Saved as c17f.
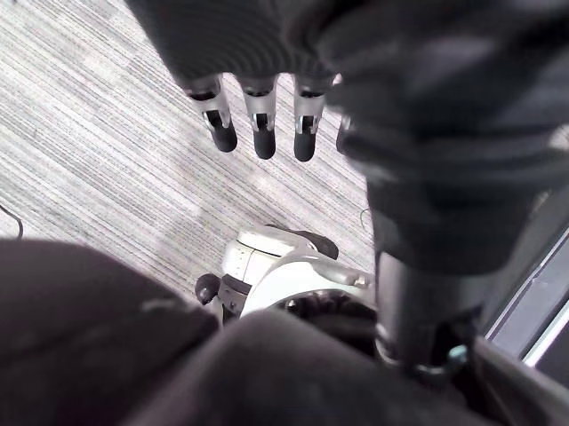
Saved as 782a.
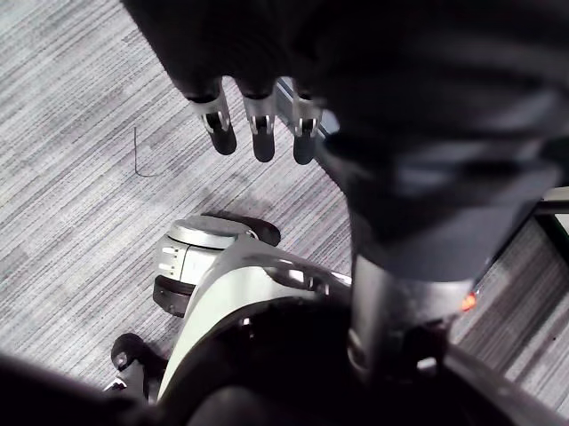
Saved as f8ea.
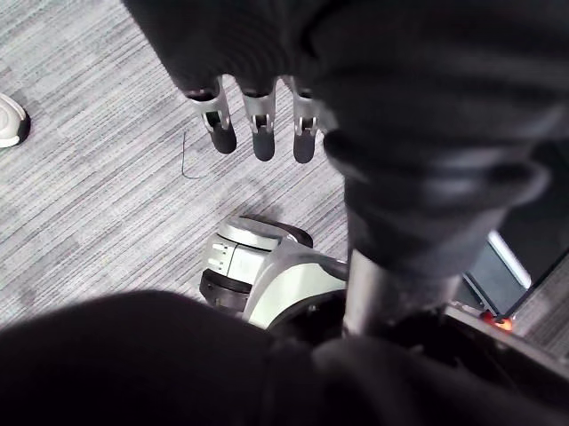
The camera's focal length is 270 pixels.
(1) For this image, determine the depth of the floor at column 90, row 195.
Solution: 0.552 m.
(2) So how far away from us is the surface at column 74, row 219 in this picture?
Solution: 0.548 m.
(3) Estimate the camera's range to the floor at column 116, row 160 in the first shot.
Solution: 0.564 m.
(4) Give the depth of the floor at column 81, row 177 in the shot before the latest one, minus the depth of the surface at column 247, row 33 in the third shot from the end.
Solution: 0.452 m.
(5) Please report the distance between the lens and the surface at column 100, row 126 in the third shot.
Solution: 0.556 m.
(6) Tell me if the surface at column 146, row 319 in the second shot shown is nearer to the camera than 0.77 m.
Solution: Yes.
